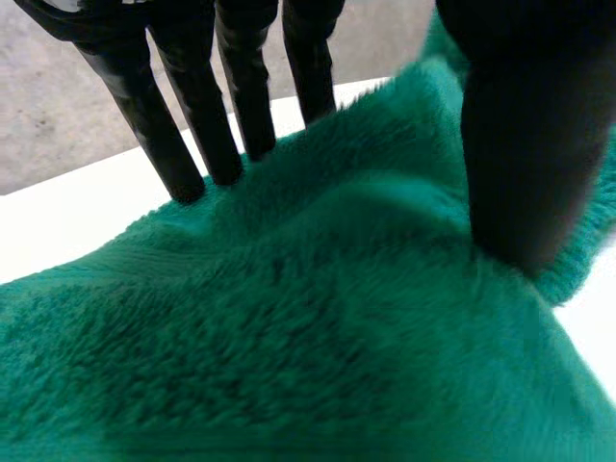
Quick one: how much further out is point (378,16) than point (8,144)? 24.9 inches
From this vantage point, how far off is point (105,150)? 24.4 inches
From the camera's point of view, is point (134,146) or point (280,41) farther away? Point (280,41)
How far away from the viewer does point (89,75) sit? 23.1 inches
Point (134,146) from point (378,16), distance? 35.0 inches
